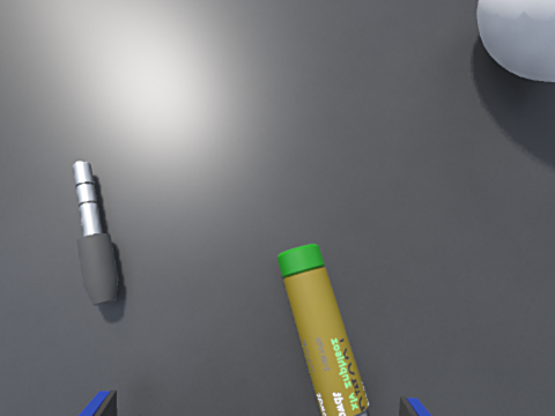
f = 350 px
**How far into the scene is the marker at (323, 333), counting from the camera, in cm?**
11.0 centimetres.

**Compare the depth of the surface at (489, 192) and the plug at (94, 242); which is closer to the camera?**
The plug at (94, 242).

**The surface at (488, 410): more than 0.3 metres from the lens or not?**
No.

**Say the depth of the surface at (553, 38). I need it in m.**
0.124 metres.

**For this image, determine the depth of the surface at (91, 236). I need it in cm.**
11.5 centimetres.

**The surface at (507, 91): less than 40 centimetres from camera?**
Yes.

